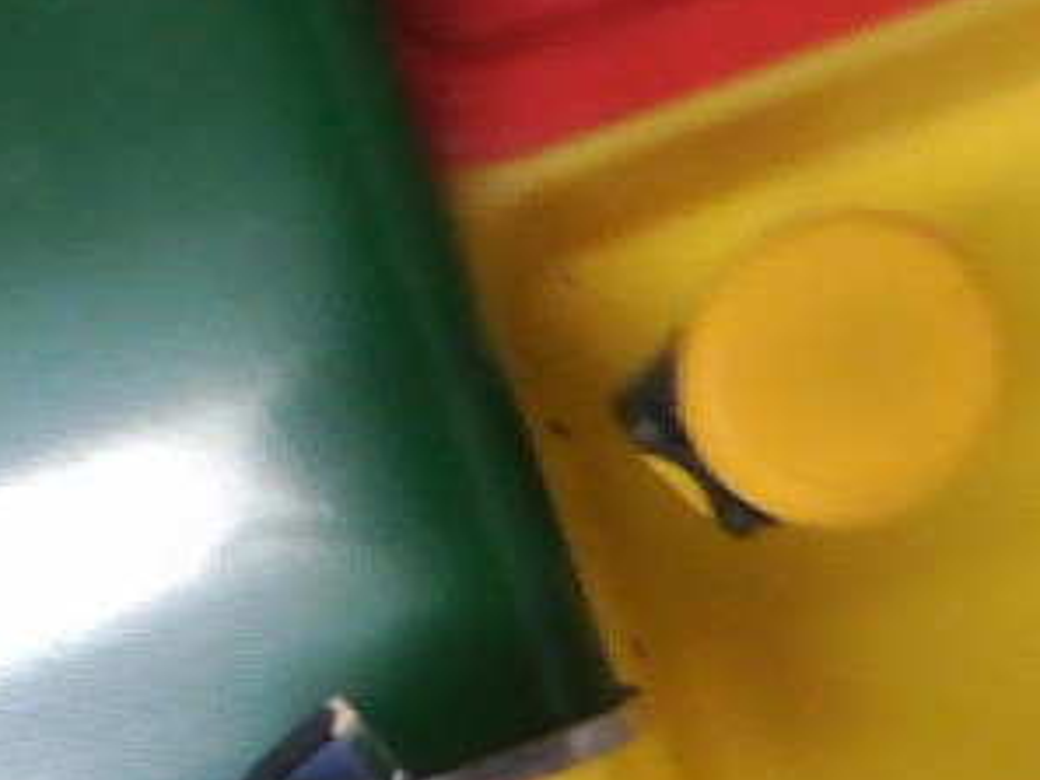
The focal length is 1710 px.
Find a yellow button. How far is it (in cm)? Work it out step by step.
Pixel: (838, 355)
Endpoints: (729, 485), (959, 255)
Span in the image = sqrt((959 - 729)^2 + (485 - 255)^2) = 325 px
Actual span ≈ 3.6 cm
Depth = focal length * actual span / span in the image = 1710 * 3.6 / 325 = 18.9 cm
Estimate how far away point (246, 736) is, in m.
0.20
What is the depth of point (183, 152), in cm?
20.3
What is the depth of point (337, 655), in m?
0.20
